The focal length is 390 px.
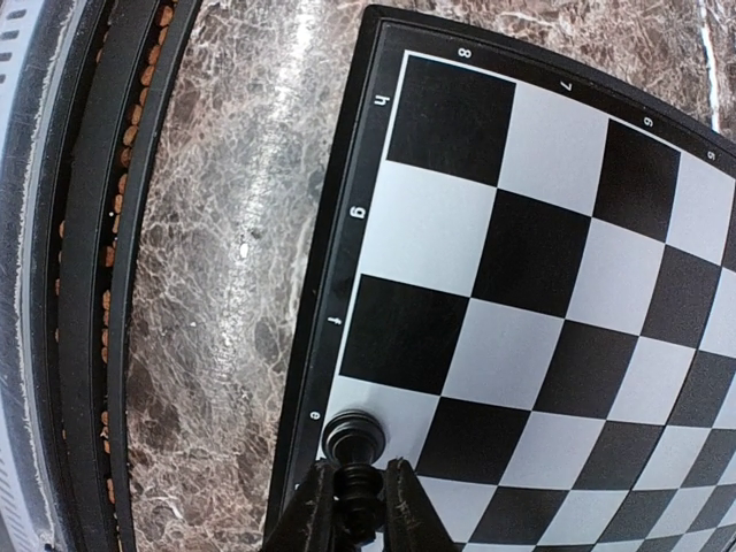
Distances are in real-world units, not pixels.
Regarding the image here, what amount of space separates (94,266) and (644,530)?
0.266 meters

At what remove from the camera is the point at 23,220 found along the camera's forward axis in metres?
0.126

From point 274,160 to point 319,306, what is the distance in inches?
1.93

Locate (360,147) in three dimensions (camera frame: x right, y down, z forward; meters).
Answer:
(0.001, -0.035, 0.102)

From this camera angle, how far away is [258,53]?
11.4 centimetres

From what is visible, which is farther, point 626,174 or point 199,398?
point 199,398

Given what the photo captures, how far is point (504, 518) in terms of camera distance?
0.122 m

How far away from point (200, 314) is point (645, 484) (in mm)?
190

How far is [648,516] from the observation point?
0.121 metres

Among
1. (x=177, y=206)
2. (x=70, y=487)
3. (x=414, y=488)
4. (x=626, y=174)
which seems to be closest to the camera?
(x=414, y=488)

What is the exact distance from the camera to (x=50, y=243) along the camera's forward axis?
0.132 metres

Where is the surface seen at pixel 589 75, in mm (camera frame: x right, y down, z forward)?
(70, -61, 94)

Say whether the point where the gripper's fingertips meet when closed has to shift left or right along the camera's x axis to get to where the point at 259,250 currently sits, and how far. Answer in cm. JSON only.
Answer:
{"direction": "left", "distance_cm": 3.2}

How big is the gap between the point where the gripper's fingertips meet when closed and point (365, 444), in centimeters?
1.4

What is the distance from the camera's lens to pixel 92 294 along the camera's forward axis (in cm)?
13.4

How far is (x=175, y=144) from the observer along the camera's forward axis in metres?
0.121

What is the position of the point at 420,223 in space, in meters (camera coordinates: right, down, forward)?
(0.017, -0.014, 0.105)

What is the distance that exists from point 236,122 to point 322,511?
114 mm

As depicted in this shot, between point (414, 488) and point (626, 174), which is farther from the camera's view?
point (626, 174)

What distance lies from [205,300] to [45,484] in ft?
0.557

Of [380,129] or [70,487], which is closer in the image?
[380,129]

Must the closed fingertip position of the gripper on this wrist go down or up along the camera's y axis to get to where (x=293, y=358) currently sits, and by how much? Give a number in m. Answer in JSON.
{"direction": "up", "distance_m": 0.028}

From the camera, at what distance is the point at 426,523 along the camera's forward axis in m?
0.064

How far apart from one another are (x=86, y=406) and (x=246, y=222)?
0.118 metres

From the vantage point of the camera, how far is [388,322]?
4.36 inches

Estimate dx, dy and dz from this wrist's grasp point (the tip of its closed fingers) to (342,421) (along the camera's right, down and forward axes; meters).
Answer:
(-0.005, -0.008, 0.020)

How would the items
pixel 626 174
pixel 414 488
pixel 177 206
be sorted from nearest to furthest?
1. pixel 414 488
2. pixel 626 174
3. pixel 177 206
